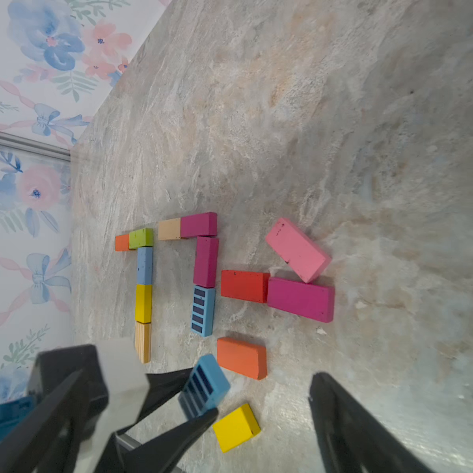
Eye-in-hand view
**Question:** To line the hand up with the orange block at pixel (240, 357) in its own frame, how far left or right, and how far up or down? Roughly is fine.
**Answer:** You'd move 2 in right and 6 in down.

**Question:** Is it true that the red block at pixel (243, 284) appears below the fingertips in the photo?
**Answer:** No.

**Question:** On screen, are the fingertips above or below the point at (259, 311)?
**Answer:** In the 2D image, the fingertips are below the point at (259, 311).

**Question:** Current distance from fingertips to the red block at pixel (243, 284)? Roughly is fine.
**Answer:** Something like 8 in.

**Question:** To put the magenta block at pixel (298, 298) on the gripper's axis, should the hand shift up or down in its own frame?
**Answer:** It's down.

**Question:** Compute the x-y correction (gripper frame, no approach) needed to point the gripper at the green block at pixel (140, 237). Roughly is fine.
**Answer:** Go 5 in left and 5 in down.

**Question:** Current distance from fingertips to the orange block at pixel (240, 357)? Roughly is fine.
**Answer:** Something like 9 in.

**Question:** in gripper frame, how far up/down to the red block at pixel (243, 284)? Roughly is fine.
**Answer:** Go 4 in down.

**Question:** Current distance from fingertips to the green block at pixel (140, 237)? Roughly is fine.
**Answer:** Something like 16 in.

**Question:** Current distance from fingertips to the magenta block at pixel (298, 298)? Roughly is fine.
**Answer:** Something like 7 in.

